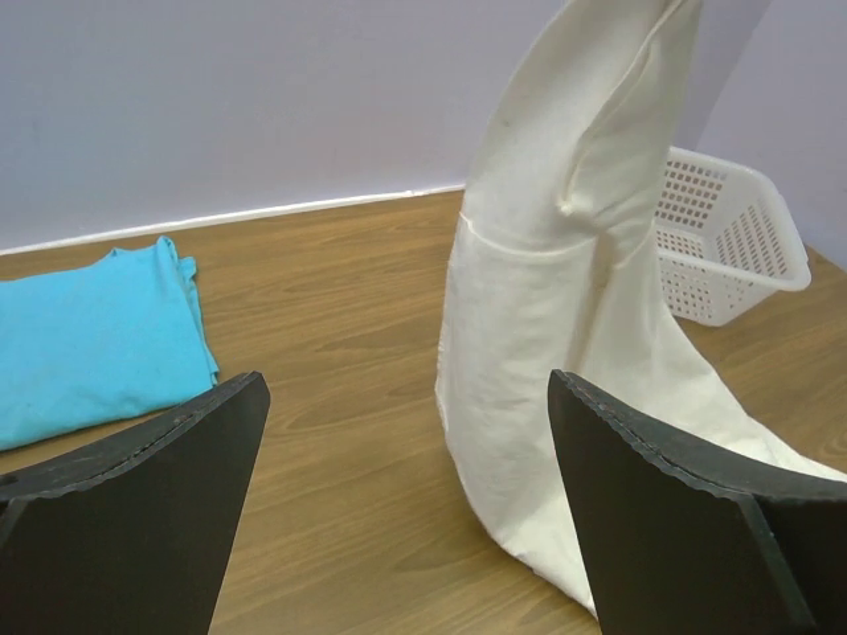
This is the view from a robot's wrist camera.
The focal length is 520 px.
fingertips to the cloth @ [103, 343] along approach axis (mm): 197
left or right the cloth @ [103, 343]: left
